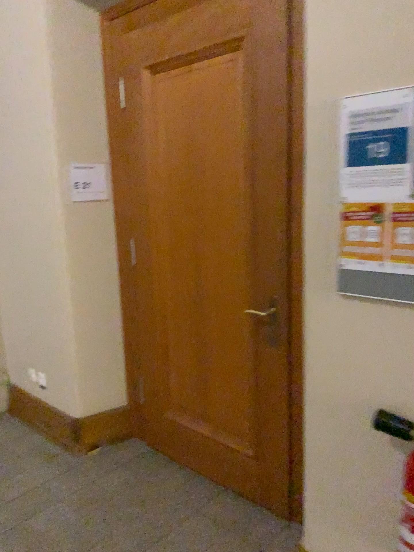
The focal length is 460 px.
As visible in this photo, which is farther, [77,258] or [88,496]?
[77,258]

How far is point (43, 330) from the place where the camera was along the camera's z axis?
3.06 meters

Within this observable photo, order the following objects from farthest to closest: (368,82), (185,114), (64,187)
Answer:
(64,187), (185,114), (368,82)

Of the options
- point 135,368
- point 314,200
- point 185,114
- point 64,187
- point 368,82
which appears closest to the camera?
point 368,82

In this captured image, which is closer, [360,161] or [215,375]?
[360,161]

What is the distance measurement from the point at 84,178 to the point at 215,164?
2.81 feet

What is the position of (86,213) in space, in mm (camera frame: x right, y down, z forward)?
(-693, -327, 2645)

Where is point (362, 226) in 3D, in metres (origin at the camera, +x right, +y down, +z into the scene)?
(0.47, -0.13, 1.38)

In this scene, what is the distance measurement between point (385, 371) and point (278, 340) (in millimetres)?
695

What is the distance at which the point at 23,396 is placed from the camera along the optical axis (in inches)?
131

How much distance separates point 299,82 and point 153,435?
85.3 inches

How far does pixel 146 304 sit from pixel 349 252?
152 cm

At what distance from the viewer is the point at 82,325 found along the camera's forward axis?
8.93 feet

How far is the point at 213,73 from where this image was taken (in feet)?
6.91

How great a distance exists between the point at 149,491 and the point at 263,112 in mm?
1963

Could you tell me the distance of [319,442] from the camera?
1637mm

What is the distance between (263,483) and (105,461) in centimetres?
96

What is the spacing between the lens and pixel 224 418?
7.87ft

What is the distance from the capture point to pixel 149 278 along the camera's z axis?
2.63 meters

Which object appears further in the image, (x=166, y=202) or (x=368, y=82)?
(x=166, y=202)

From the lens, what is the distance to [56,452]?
9.13ft

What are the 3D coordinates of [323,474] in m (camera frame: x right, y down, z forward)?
(0.42, 0.74, 1.65)

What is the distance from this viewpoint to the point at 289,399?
81.7 inches
